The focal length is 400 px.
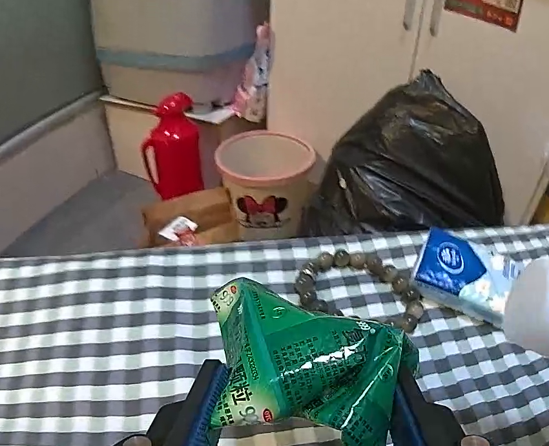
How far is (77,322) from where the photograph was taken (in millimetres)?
225

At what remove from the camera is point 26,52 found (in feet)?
2.92

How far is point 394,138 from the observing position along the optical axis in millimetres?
736

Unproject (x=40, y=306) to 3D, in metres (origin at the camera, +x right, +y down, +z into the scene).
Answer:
(-0.159, 0.051, 0.231)

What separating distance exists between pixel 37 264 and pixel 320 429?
22.3cm

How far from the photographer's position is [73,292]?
24.0 cm

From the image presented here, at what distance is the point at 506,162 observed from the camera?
746 mm

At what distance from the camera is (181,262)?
268mm

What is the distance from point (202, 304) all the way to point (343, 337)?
0.16 meters

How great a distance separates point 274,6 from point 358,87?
0.28 m

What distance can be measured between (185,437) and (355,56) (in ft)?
2.82

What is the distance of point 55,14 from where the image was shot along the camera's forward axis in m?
0.91

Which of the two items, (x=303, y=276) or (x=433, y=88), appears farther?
(x=433, y=88)

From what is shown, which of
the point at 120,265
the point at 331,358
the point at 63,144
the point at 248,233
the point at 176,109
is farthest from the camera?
the point at 63,144

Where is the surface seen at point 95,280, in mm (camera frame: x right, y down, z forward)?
(-121, 36, 248)

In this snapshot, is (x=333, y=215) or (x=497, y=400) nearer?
(x=497, y=400)

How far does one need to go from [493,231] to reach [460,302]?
10.0 centimetres

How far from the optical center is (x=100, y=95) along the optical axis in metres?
1.17

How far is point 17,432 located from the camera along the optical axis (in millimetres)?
167

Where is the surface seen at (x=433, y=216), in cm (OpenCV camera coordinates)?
(30.3, -1.6, 72.5)

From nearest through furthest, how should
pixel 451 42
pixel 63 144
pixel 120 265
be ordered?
pixel 120 265 → pixel 451 42 → pixel 63 144

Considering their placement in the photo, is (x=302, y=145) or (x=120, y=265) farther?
(x=302, y=145)

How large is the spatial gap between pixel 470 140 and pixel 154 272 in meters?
0.62
